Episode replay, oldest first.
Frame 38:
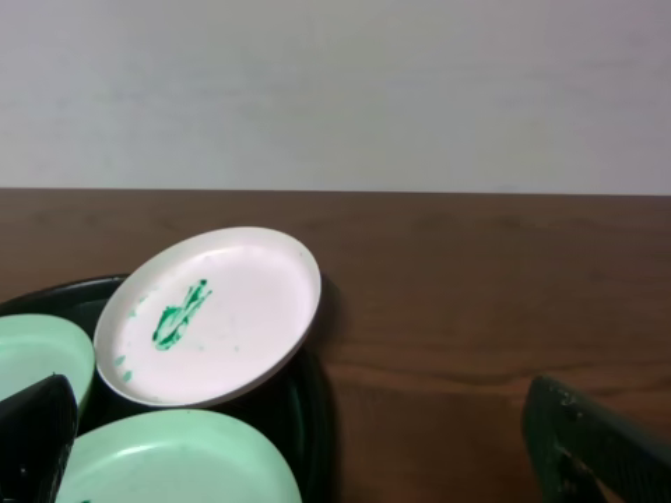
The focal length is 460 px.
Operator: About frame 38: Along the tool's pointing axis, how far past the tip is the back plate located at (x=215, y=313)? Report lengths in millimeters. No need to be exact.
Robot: 233 millimetres
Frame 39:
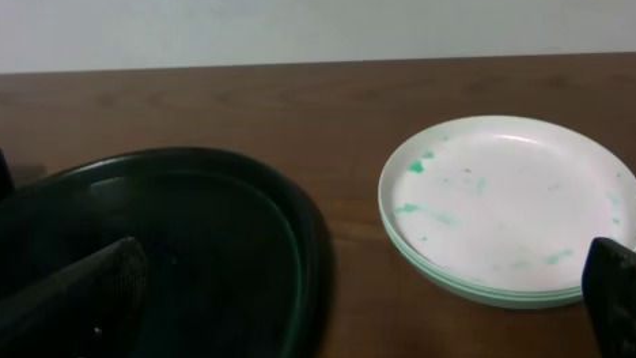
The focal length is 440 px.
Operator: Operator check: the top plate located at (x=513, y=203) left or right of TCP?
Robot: right
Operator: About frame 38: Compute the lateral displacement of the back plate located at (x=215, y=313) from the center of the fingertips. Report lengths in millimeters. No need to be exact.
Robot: left: 62 millimetres
